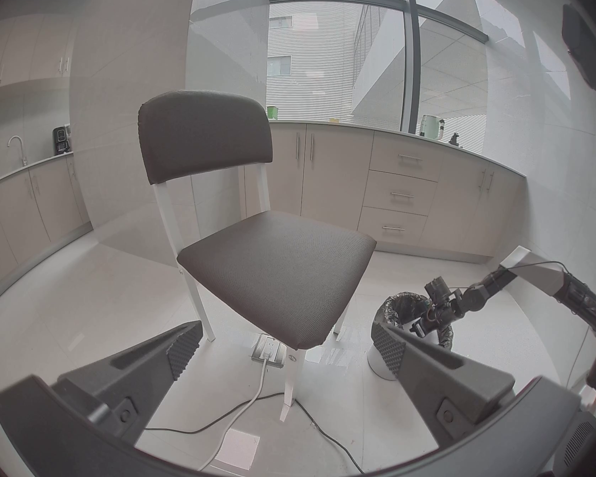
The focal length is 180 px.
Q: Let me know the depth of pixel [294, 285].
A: 312 millimeters
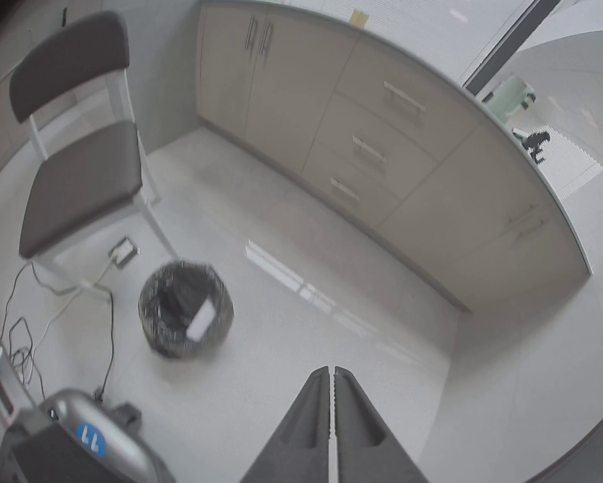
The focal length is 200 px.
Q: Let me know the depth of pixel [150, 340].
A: 396 millimeters
